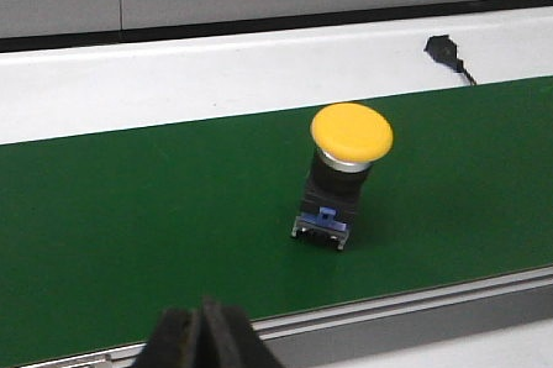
**Question:** How wide is the yellow button at (351, 131), so I know how far to open the claw (meters)? Roughly is fine.
**Answer:** roughly 0.04m

**Question:** Is the green conveyor belt at (0, 257) or the yellow button at (351, 131) the nearer one?
**Answer:** the yellow button

